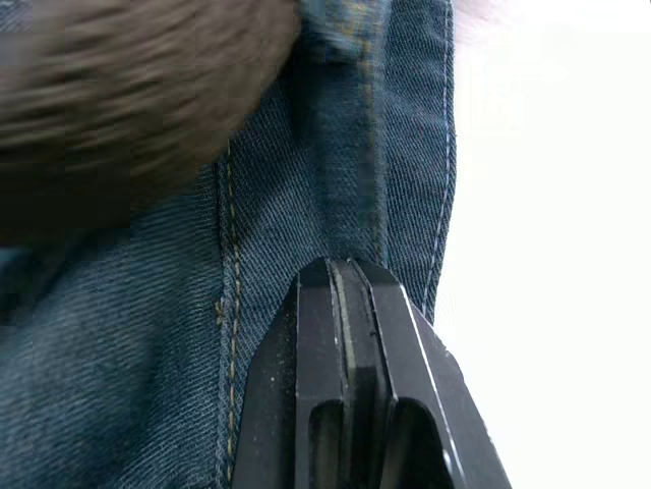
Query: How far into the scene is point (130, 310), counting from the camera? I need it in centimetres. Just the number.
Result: 7.5
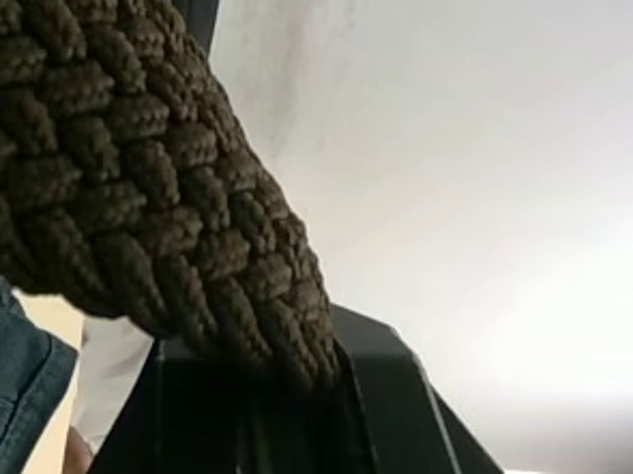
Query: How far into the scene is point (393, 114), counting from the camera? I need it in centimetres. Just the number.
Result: 84.9
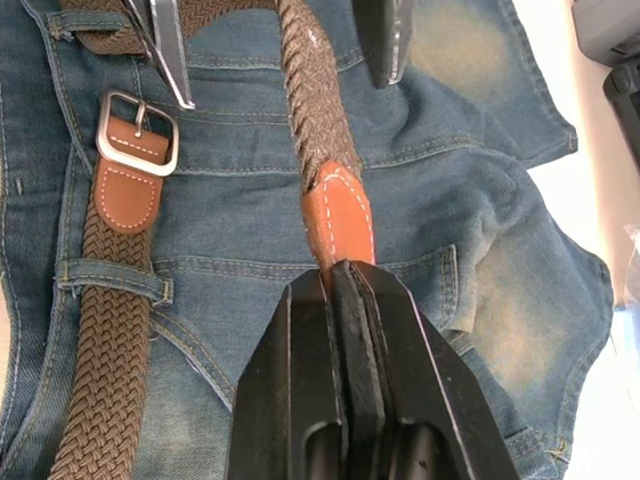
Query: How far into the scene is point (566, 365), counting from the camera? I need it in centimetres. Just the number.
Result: 34.3
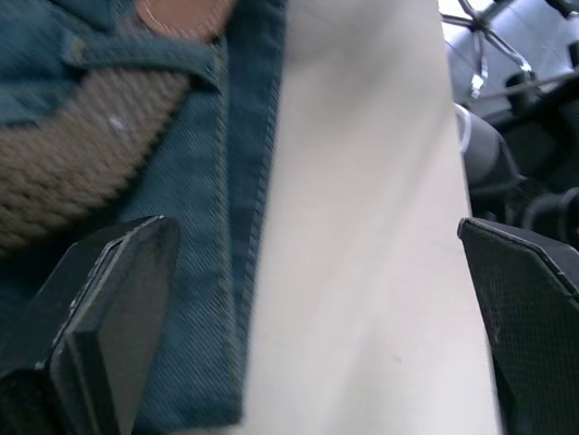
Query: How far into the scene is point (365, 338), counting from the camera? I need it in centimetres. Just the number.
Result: 15.5
